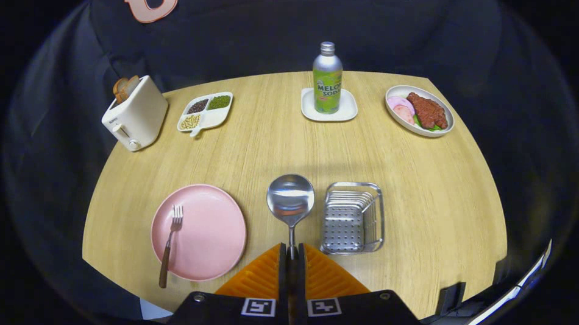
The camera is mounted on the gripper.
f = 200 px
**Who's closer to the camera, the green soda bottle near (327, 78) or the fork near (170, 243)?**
the fork

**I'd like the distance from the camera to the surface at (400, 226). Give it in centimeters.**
approx. 28.2 cm

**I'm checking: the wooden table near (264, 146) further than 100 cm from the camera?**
nope

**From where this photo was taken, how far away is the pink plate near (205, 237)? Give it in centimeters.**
approx. 31.2 cm

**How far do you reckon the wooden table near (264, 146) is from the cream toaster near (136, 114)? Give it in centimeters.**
approx. 35.7 cm

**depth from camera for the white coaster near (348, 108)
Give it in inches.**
approx. 18.0 in

